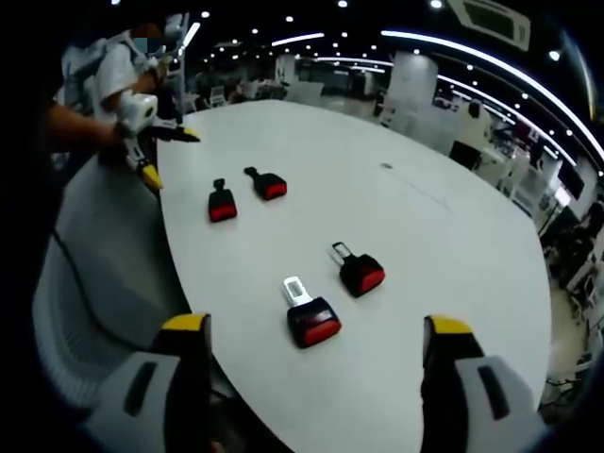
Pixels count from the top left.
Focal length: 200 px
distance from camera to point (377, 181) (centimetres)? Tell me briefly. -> Along the camera's viewing axis, point (377, 181) is 49.5 cm out.
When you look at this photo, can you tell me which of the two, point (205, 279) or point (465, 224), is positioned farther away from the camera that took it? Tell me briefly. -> Of point (205, 279) and point (465, 224), the one with the larger depth is point (465, 224).
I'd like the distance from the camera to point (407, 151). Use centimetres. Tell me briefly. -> Looking through the camera, point (407, 151) is about 76.2 cm away.
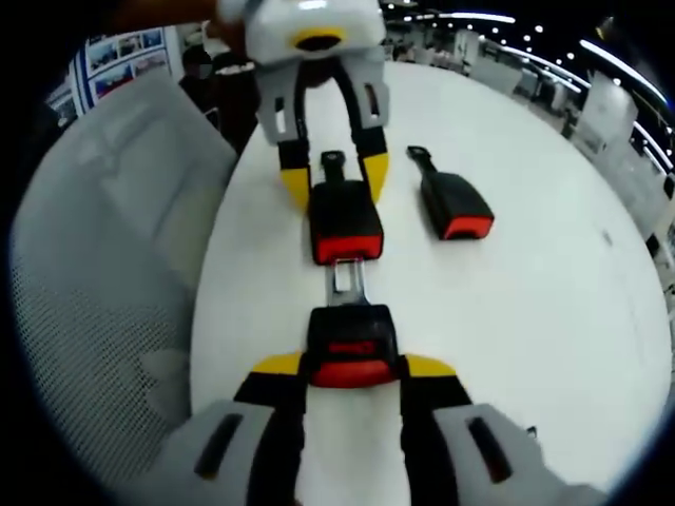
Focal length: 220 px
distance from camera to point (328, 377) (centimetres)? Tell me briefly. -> Along the camera's viewing axis, point (328, 377) is 10.3 cm out.
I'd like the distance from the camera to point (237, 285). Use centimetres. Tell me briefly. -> Looking through the camera, point (237, 285) is about 15.4 cm away.
